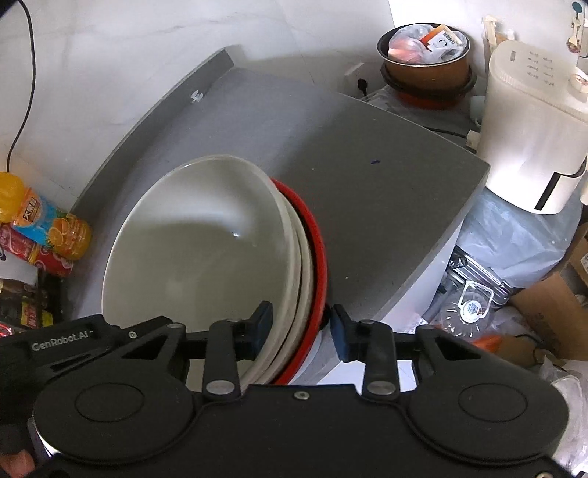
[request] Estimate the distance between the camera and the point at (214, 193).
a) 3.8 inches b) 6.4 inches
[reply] b
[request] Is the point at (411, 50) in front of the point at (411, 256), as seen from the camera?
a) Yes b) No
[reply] b
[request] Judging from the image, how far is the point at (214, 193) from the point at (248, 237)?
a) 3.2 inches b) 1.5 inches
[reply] b
